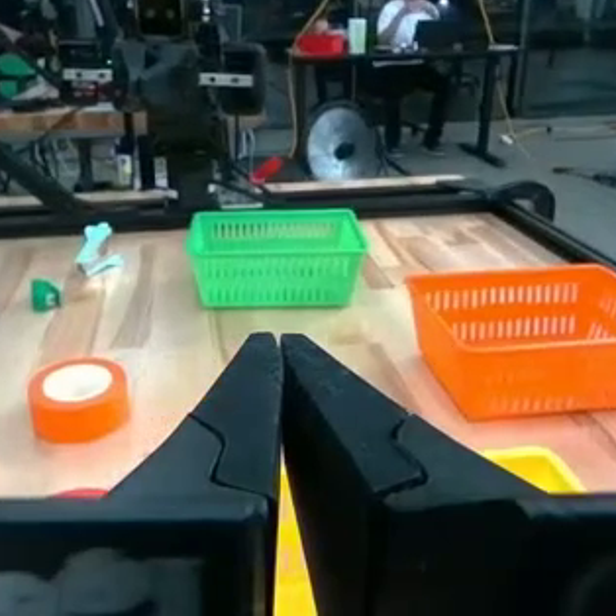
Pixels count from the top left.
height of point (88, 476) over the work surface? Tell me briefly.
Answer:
Its height is 0.0 cm.
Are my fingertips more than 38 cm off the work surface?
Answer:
No.
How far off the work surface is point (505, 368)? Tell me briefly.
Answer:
It's 4.0 cm up.
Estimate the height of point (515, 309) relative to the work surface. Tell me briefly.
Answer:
It's 2.6 cm up.
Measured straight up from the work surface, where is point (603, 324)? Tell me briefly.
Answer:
It's 1.9 cm up.
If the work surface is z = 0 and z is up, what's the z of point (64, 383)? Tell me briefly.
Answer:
It's 2.1 cm up.
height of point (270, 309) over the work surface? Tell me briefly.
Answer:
It's 0.0 cm up.
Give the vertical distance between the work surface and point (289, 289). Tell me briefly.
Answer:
It's 1.5 cm up.
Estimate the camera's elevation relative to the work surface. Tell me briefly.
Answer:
It's 24.8 cm up.
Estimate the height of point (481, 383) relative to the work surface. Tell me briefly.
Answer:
Its height is 2.9 cm.
